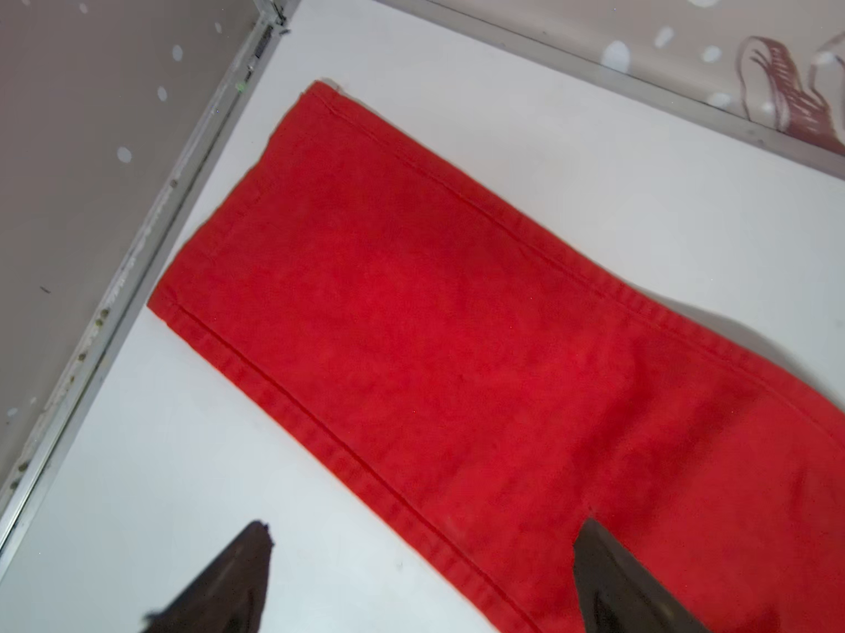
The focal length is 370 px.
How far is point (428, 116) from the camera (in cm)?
24.8
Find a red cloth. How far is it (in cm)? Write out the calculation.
Location: (504, 395)
Edges: (473, 603), (660, 305)
Span in pixels = √((660 - 473)² + (603 - 305)²) = 352 px
Real span ≈ 19.2 cm
Depth = focal length · real span / span in pixels = 370 · 19.2 / 352 = 20.2 cm
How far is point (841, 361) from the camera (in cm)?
21.5
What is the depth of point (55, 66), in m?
0.209
